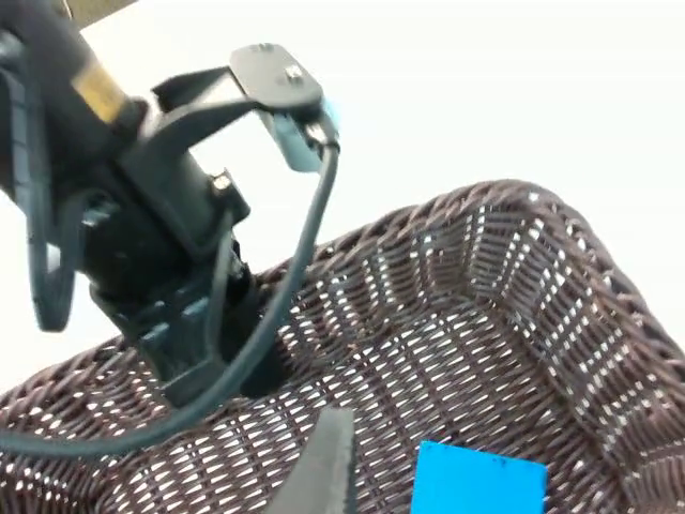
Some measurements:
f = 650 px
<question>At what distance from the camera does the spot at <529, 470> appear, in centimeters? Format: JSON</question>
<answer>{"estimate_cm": 28.2}</answer>
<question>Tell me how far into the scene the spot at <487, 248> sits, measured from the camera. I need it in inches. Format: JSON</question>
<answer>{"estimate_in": 13.9}</answer>
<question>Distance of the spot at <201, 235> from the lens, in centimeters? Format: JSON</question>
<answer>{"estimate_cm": 25.3}</answer>
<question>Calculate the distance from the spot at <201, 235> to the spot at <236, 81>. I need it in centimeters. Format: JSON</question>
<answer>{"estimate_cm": 5.9}</answer>
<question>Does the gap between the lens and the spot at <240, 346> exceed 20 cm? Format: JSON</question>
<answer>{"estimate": true}</answer>
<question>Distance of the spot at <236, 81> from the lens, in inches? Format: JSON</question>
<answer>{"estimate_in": 9.3}</answer>
